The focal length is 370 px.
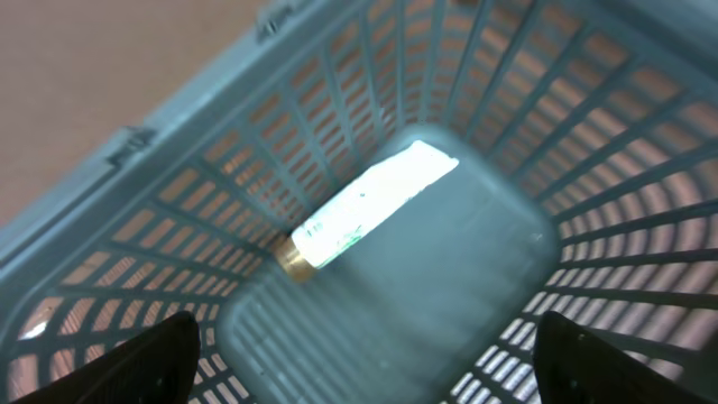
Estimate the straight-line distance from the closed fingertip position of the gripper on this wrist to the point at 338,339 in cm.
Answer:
31.9

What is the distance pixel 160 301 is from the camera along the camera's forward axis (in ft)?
1.055

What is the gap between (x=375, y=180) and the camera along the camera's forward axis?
43.6 centimetres

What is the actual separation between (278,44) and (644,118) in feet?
0.801

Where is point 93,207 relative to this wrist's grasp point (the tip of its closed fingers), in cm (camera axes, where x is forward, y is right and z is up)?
(11.2, -15.2, 3.1)

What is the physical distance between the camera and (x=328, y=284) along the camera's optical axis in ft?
1.343

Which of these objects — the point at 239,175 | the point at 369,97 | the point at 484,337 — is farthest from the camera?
the point at 484,337

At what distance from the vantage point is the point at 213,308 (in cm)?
40.4

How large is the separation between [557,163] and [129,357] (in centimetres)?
35.6

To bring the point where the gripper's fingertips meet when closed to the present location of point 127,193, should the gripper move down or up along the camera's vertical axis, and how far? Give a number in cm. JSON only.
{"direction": "up", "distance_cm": 3.9}

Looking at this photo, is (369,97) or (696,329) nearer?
(696,329)

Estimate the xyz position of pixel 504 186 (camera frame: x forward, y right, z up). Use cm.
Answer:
(42.2, 16.7, 1.9)

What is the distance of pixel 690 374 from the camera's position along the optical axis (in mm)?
161

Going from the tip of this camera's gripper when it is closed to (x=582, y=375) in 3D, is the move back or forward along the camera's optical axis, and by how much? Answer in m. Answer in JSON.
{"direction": "back", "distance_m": 0.024}

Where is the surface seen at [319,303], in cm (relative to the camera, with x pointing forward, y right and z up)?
(40.4, -4.5, -11.1)

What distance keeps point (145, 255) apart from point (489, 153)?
0.349 meters

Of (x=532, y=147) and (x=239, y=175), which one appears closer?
(x=239, y=175)

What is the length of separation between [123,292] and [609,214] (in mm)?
395

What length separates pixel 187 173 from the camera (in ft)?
0.808

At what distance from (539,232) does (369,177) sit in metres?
0.200

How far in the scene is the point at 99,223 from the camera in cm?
21.7

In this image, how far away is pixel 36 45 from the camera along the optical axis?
26.5cm

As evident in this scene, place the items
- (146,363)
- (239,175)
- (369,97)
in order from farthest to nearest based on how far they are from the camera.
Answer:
(369,97) → (239,175) → (146,363)

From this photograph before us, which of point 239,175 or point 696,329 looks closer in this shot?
point 696,329

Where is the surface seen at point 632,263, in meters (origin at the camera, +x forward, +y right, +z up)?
(0.260, 0.196, -0.043)

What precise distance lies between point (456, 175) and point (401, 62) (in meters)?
0.155

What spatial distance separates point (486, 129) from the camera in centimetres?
38.4
